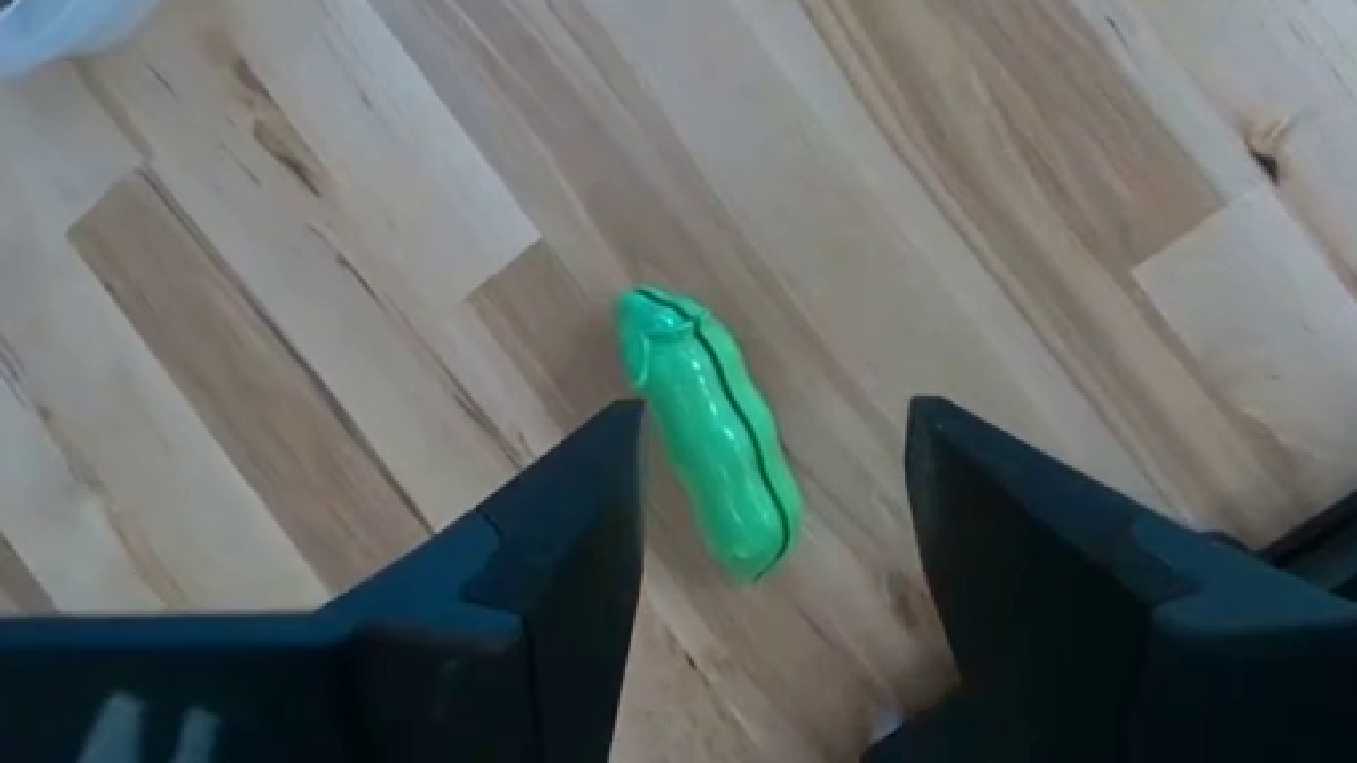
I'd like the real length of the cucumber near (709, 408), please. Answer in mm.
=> 86 millimetres
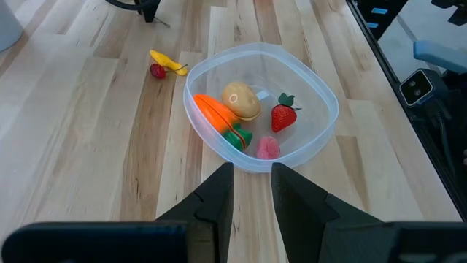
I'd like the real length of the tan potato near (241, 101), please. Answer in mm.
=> 56 millimetres
